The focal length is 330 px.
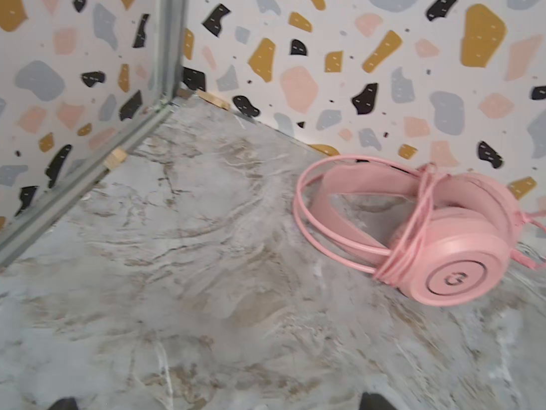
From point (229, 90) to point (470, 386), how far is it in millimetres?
462

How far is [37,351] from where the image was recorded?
234mm

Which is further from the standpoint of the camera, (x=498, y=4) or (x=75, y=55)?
(x=498, y=4)

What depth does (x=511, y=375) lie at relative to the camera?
366mm

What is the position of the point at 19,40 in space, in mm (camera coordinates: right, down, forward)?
(-232, -140, 282)

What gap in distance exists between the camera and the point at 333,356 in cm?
31.5

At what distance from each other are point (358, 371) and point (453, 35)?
0.357m

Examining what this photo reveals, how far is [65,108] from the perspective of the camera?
36.3 centimetres

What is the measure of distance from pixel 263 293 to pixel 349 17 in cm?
32.8

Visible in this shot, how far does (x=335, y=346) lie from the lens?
0.322m

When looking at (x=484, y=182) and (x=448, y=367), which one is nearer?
(x=448, y=367)

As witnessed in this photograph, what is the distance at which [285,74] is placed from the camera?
1.642ft

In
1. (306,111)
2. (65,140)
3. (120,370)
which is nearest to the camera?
(120,370)

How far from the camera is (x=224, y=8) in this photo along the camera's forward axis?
1.545ft

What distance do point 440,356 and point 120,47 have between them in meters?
0.492

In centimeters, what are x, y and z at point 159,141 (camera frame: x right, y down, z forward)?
(-15.3, -7.8, 43.0)

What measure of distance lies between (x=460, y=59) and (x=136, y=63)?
0.407m

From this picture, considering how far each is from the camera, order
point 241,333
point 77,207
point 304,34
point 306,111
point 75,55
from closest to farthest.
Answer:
point 241,333, point 77,207, point 75,55, point 304,34, point 306,111

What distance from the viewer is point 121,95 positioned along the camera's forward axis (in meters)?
0.454

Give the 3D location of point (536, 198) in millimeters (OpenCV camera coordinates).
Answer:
(339, -5, 503)

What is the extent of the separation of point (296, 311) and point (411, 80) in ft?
1.022

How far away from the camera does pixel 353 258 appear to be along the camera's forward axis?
400 mm

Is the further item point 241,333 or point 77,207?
point 77,207
